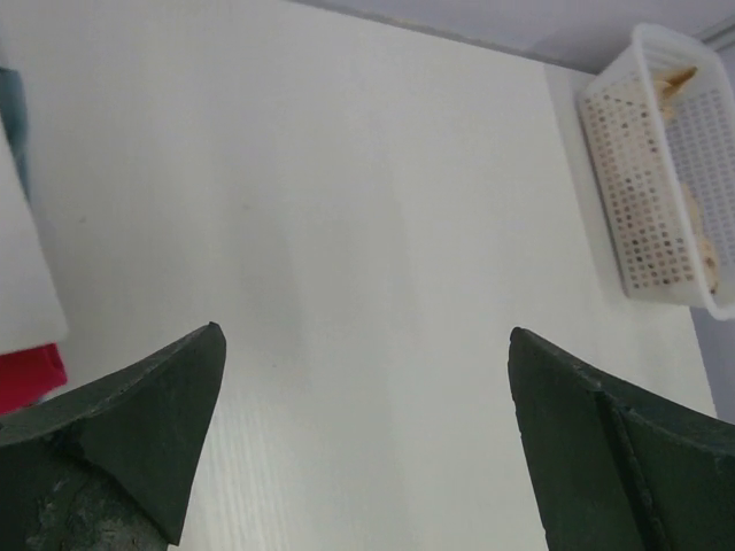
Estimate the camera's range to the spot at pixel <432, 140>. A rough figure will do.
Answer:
0.48m
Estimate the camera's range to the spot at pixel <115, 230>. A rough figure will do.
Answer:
0.30m
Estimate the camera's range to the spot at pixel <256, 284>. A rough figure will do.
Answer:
0.35m
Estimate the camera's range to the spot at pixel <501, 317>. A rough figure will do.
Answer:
0.48m
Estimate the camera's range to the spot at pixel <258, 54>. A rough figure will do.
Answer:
0.38m
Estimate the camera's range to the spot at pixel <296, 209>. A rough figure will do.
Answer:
0.38m
